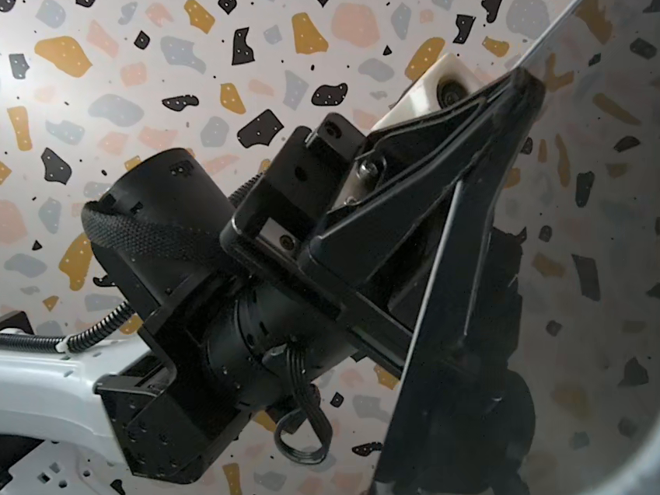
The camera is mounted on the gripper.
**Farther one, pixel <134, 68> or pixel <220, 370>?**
The farther one is pixel <134, 68>.

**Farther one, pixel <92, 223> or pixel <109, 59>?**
The farther one is pixel <109, 59>.

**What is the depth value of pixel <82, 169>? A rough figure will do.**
Its depth is about 28 inches.

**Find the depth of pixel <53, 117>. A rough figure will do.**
Approximately 27 inches.

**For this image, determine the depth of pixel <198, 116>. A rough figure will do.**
28 inches from the camera.

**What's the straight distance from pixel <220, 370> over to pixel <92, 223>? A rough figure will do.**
Estimated: 3 inches.

